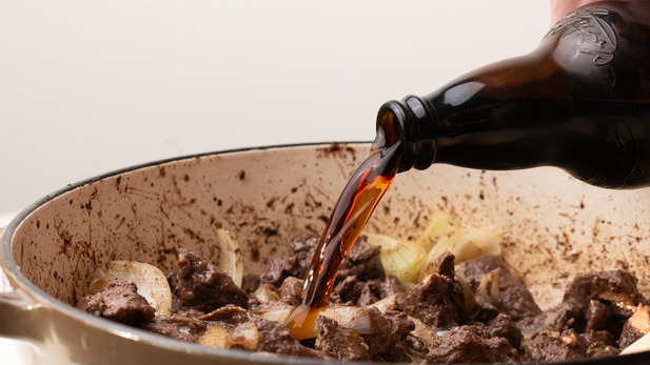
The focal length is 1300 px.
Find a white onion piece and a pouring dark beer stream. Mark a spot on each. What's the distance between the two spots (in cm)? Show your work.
White onion piece: at (140, 279), depth ~ 51.4 cm
Pouring dark beer stream: at (347, 228), depth ~ 47.4 cm
Offset in the image plane ~ 8.6 cm
Depth offset = 51.4 - 47.4 = 4.0 cm
Total distance = sqrt(offset in the image plane**2 + depth offset**2) = sqrt(8.6**2 + 4.0**2) = 9.5 cm
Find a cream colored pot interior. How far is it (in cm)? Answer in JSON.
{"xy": [493, 201], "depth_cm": 58.0}
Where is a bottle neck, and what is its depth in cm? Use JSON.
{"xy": [408, 132], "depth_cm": 44.5}
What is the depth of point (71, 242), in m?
0.49
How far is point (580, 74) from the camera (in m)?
0.47
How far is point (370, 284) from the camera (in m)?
0.54
